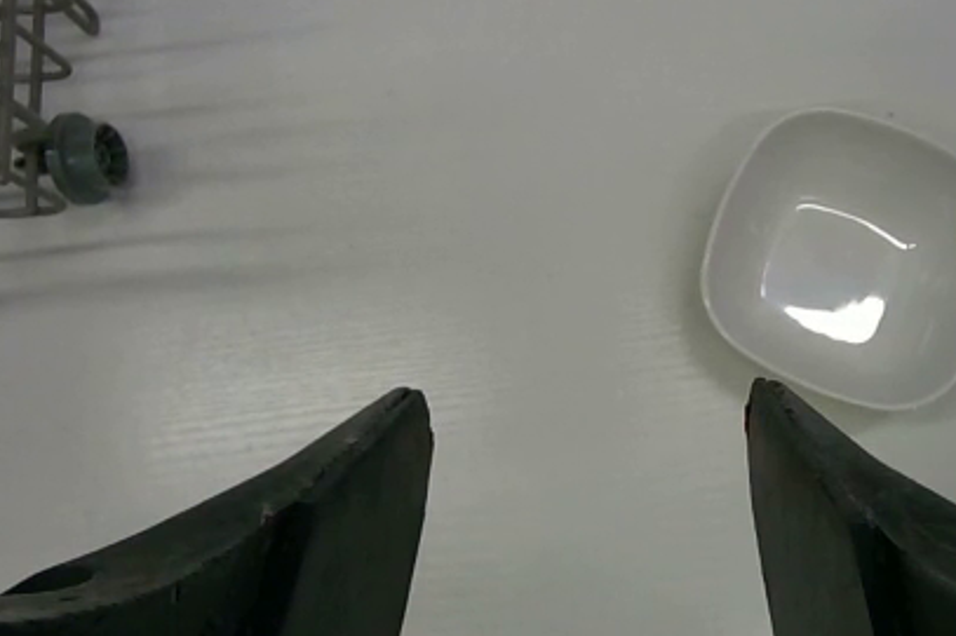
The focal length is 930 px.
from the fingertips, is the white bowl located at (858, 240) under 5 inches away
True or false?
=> False
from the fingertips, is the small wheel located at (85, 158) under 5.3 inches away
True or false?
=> False
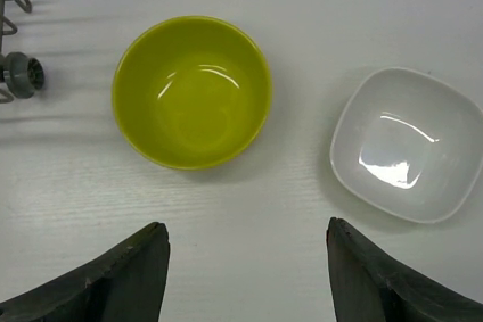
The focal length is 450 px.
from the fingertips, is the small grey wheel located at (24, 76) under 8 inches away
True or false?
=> False
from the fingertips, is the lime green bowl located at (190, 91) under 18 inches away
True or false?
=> True
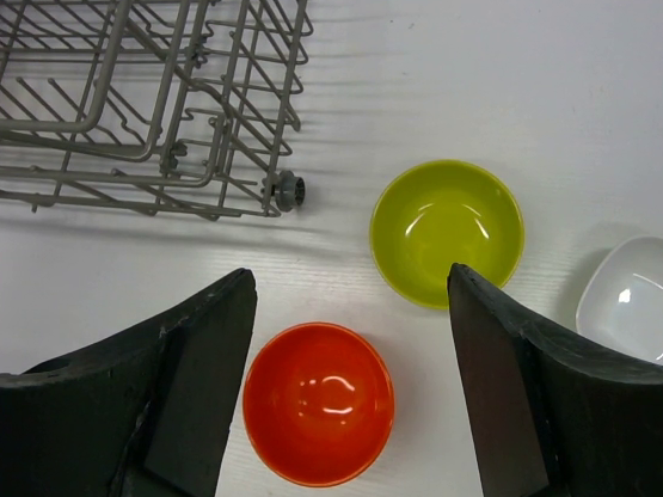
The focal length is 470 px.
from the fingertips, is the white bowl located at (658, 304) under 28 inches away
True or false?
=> True
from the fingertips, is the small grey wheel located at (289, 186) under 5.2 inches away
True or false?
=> False
